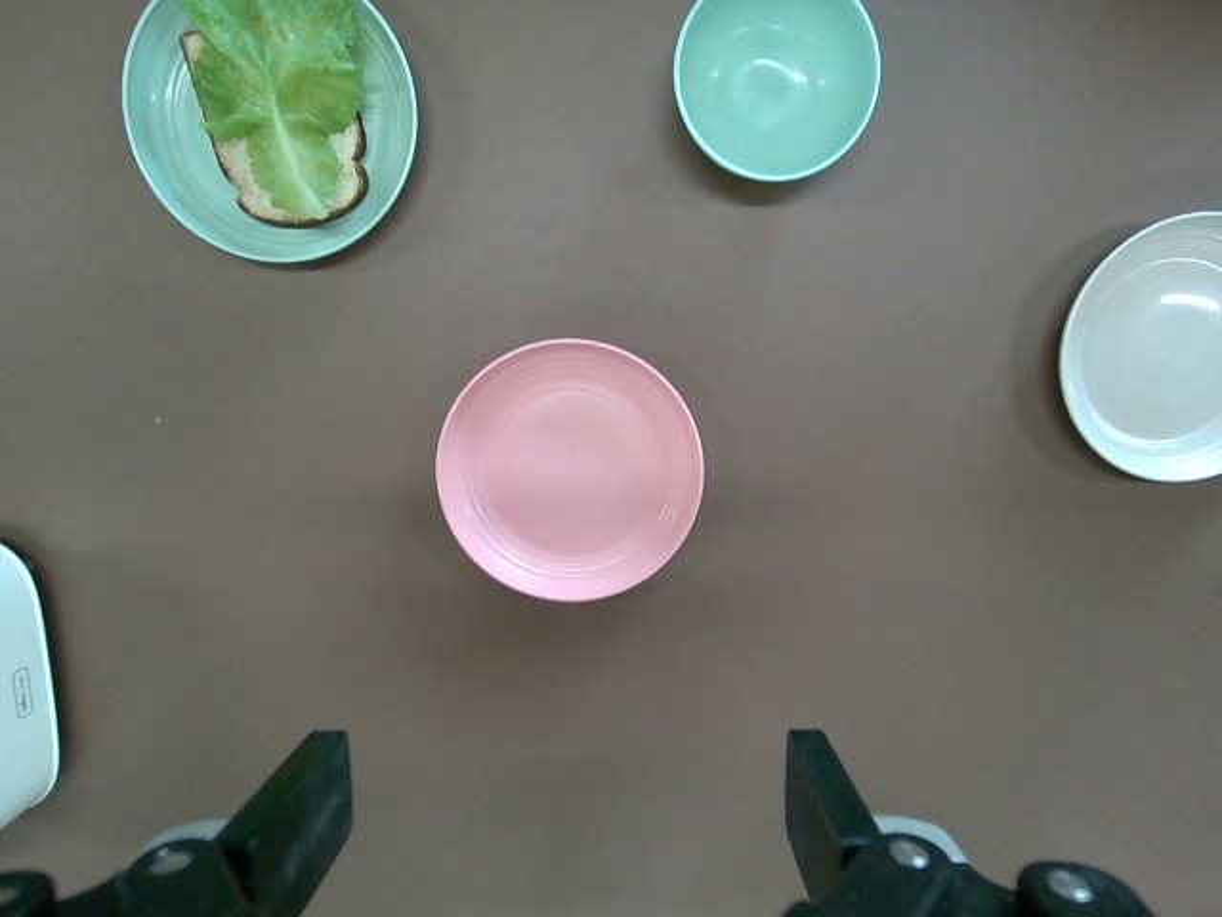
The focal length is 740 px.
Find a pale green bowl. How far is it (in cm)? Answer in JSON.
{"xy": [778, 77], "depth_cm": 50.6}
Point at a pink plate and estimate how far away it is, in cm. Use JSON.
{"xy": [569, 459], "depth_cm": 57.0}
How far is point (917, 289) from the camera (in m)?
0.551
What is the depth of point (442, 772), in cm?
61.5
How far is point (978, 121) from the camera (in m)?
0.530
